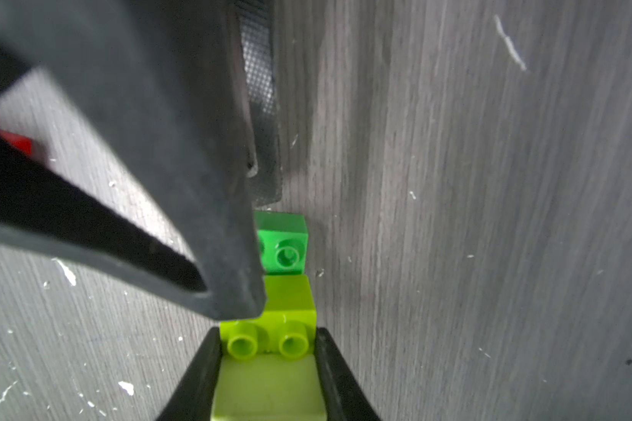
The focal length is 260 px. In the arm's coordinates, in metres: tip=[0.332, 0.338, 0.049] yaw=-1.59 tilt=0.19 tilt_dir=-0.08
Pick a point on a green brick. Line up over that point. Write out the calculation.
Green brick: pixel (282, 227)
Spot straight below the gripper: (280, 339)
Gap right in the image ≈ 0.000 m
Gap up in the image ≈ 0.035 m
Image right, in the arm's axes = (cos(yaw), sin(yaw)) = (cos(-1.59), sin(-1.59)) = (-0.019, -1.000)
Image up, in the arm's axes = (-sin(yaw), cos(yaw)) = (1.000, -0.019)
Move = gap right · image right + gap up · image up = 0.000 · (-0.019, -1.000) + 0.035 · (1.000, -0.019) = (0.035, -0.001) m
Goal = tip + move = (0.332, 0.338) + (0.035, -0.001) = (0.367, 0.337) m
Length of the move = √(0.035² + (-0.001)²) = 0.035 m
Lined up before moving (within 0.02 m)? 0.035 ≥ 0.02, so no
